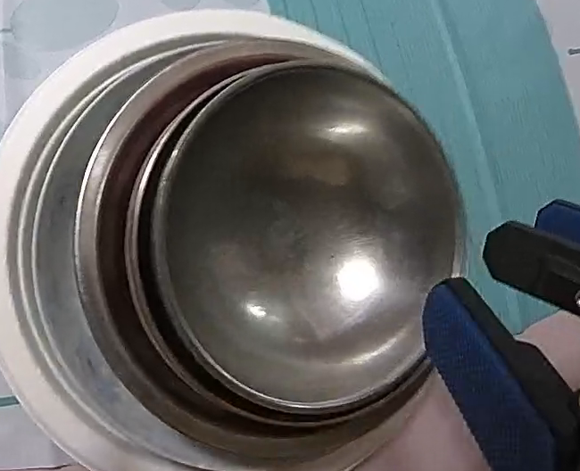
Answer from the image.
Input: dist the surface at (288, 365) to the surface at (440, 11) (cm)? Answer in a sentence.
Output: The actual distance between the surface at (288, 365) and the surface at (440, 11) is close to 26.0cm.
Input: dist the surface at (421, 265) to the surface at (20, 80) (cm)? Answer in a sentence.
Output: The actual distance between the surface at (421, 265) and the surface at (20, 80) is close to 19.0cm.
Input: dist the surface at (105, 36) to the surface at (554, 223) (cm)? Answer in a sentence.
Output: The actual distance between the surface at (105, 36) and the surface at (554, 223) is close to 20.3cm.
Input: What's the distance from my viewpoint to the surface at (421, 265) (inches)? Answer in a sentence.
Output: The surface at (421, 265) sits 7.5in from the camera.
